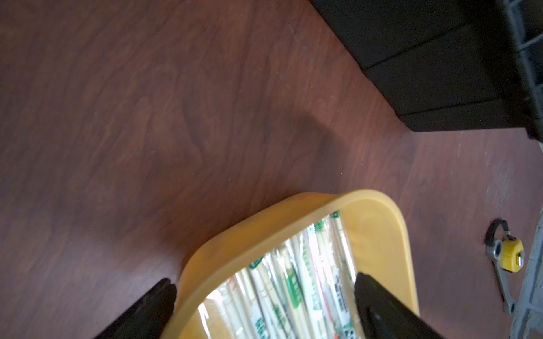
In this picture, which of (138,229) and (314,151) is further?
(314,151)

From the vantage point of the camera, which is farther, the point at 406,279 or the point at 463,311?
the point at 463,311

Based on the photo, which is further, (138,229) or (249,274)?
(249,274)

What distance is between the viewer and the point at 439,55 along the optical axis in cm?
13.7

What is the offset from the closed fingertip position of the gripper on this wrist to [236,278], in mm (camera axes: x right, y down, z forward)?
(-24, 23, 45)

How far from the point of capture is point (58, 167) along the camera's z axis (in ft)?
0.34

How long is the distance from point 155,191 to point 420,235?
0.32 meters

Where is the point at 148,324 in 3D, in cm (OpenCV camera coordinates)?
(-4.4, 5.2, 6.9)

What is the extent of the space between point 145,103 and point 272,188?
0.340ft

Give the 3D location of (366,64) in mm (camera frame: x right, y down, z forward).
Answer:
(93, -95, 180)

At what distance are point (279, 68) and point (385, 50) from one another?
0.293ft

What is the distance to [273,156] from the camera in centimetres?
15.6

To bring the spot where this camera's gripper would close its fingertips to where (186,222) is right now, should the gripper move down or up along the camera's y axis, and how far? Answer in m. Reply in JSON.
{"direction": "up", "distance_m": 0.018}

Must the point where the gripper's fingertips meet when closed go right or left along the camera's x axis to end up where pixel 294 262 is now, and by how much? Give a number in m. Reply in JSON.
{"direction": "right", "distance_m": 0.021}

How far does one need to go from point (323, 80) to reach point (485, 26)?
98 mm

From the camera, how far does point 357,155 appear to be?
0.20 metres

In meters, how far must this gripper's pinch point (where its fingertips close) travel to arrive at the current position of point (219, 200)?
0.07

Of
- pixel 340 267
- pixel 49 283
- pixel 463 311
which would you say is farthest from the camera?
pixel 463 311

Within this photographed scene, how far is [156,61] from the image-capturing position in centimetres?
11.8

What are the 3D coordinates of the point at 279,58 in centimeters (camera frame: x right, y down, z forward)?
(0.9, -8.5, 15.2)

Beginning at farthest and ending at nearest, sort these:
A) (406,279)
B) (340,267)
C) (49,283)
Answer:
(340,267) → (406,279) → (49,283)

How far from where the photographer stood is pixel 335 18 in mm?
158

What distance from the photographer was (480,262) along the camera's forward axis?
0.35 meters

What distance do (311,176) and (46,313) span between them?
0.19m

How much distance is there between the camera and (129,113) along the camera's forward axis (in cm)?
11.4

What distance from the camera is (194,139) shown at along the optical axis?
0.13 meters
